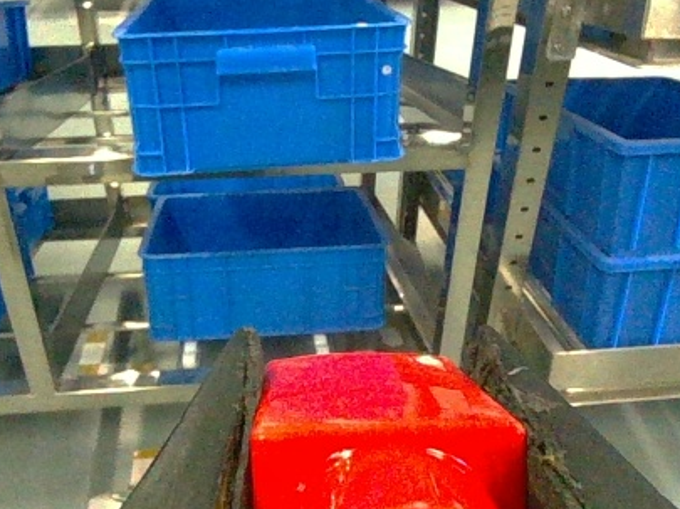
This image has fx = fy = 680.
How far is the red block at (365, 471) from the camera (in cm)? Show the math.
Actual size ≈ 2.9 cm
Edges: (252, 471), (524, 471)
Apparent size = 524 − 252 = 272 px
Depth = focal length × actual size / apparent size = 680 × 2.9 / 272 = 7.2 cm
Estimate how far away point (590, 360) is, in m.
1.009
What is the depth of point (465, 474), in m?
0.073
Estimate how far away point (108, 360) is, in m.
1.488
